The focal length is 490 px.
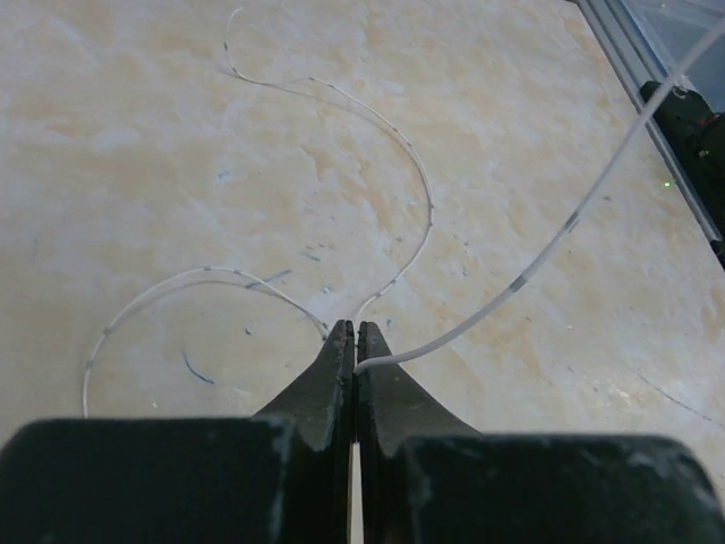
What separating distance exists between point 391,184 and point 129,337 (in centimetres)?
16.7

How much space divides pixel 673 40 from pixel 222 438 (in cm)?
68.5

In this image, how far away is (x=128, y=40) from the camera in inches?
11.32

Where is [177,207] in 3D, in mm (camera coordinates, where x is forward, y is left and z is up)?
(239, 91, 31)

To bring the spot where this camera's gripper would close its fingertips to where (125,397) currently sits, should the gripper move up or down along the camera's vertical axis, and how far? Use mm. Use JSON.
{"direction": "down", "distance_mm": 29}

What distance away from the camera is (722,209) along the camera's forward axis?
15.04 inches

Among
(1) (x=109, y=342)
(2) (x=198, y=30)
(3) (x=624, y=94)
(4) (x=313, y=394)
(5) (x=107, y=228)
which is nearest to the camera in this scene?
(4) (x=313, y=394)

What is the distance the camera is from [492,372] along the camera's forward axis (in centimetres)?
24.8

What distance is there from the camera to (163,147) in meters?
0.255

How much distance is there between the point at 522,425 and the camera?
23.7 centimetres

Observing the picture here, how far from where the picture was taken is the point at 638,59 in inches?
19.61

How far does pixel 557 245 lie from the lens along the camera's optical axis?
0.309 m

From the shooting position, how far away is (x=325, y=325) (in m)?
0.231

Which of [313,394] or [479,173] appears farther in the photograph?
[479,173]

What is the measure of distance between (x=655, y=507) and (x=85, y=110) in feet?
0.956

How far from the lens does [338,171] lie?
0.286 m

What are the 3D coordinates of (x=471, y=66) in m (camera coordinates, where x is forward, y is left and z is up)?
(0.394, -0.088, 0.166)

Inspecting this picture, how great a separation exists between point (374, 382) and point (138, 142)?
0.701ft

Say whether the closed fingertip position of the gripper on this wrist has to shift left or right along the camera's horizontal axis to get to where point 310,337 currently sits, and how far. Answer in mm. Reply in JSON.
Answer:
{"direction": "left", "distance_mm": 22}

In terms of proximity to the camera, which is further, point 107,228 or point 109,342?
point 107,228

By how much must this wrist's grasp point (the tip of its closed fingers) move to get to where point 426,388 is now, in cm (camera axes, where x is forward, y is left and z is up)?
(8.2, -3.2, -3.5)

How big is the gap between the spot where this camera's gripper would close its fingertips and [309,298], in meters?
0.090

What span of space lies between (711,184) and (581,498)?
459 mm

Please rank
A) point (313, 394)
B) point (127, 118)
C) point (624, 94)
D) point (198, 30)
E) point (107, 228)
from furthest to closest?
point (624, 94) → point (198, 30) → point (127, 118) → point (107, 228) → point (313, 394)

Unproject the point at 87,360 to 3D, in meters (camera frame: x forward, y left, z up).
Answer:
(0.190, 0.108, -0.035)

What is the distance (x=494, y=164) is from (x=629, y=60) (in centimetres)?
27.6

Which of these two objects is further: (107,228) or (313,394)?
(107,228)
